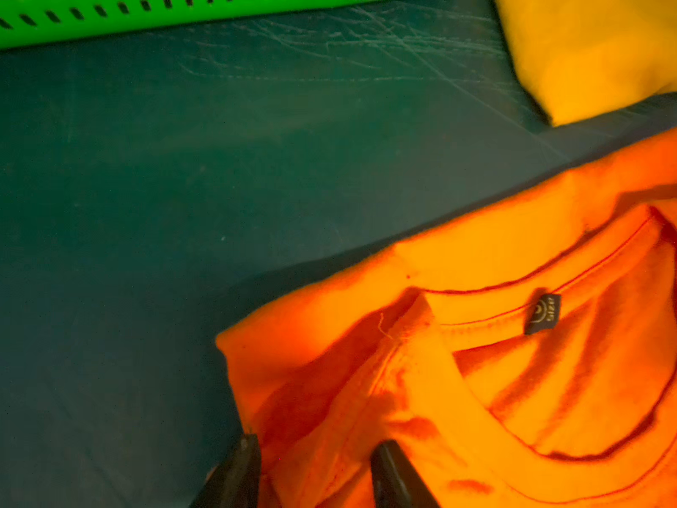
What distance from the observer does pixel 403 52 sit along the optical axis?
5.53 inches

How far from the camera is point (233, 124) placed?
11.8 cm

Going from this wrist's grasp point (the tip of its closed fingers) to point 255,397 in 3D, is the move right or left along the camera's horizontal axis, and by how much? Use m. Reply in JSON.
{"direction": "left", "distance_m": 0.022}

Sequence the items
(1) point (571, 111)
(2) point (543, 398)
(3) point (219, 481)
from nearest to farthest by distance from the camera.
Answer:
(3) point (219, 481) → (2) point (543, 398) → (1) point (571, 111)

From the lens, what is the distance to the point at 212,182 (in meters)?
0.11

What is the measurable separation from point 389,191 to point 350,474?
10.3cm

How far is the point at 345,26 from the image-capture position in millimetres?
134

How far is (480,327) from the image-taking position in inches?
5.04

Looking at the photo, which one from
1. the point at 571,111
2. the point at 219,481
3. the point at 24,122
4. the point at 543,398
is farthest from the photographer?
the point at 571,111

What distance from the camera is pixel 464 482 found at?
0.347 feet

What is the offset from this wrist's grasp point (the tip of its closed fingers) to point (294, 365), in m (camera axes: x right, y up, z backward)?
(-0.009, 0.017, -0.005)

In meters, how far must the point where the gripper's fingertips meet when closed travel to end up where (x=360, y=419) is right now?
0.01

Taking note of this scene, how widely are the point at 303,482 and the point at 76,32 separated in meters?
0.17

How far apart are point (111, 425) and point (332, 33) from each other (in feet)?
0.58

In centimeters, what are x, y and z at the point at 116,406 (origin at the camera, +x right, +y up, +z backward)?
(-8.3, -5.3, -9.8)

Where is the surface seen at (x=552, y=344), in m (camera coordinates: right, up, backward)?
(0.097, -0.039, -0.136)

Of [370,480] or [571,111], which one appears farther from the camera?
[571,111]

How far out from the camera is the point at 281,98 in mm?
124

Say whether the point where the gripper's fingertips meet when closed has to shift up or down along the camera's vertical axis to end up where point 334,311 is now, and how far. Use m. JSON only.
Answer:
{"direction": "up", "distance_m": 0.034}

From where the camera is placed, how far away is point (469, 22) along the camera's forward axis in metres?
0.15

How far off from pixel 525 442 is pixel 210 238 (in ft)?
0.50

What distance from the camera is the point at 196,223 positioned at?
0.11 m

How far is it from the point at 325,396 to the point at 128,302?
0.267ft

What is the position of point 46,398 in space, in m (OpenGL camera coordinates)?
(-0.105, -0.048, -0.093)

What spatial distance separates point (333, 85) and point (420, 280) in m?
0.09

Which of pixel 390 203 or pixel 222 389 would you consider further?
pixel 390 203
